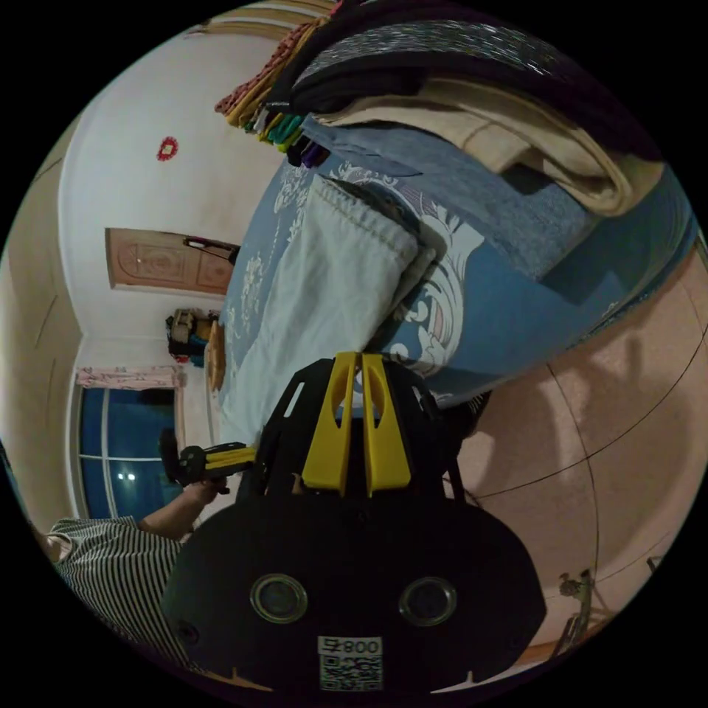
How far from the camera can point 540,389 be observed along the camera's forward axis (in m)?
0.611

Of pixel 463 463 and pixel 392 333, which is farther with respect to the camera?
pixel 463 463

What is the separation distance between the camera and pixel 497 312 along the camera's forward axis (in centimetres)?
15.9

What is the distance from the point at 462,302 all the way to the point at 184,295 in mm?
4626

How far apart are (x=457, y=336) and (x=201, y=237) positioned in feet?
12.551

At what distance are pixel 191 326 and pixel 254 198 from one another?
8.578ft

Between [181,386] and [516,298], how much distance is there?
16.256ft

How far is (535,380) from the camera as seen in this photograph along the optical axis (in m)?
0.627

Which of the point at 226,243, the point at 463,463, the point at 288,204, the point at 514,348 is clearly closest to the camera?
the point at 514,348

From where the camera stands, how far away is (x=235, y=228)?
2.478 metres

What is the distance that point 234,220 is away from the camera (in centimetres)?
236.7

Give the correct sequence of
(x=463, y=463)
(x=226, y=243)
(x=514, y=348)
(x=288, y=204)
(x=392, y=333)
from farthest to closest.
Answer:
(x=226, y=243) → (x=463, y=463) → (x=288, y=204) → (x=392, y=333) → (x=514, y=348)

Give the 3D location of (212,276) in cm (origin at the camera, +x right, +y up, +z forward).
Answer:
(-268.7, 156.9, 310.8)

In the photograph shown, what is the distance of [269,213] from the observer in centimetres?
72.6

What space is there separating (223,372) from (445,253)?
63.13 inches

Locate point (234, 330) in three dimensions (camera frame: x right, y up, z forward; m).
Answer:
(-0.714, 0.181, 1.075)

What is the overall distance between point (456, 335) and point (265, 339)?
1.523 ft

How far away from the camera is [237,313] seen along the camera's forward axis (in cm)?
104.0

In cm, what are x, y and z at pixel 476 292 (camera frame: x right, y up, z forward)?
(10.9, 6.4, 16.8)

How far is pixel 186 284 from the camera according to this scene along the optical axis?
2958 millimetres

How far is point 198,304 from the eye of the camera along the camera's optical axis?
11.004 feet

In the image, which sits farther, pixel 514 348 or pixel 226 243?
pixel 226 243

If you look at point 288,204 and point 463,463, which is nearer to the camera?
point 288,204
